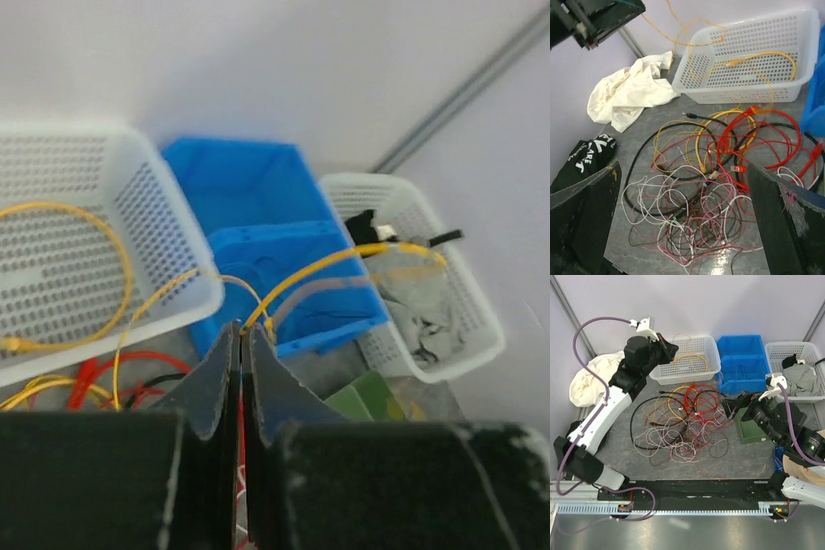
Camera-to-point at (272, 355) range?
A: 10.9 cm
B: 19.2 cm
A
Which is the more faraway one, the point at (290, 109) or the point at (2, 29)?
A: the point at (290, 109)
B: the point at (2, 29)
A
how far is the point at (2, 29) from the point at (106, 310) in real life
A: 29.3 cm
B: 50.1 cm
A
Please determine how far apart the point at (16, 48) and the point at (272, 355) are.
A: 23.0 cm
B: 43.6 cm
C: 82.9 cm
B
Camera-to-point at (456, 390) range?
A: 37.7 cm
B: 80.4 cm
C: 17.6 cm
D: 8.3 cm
B
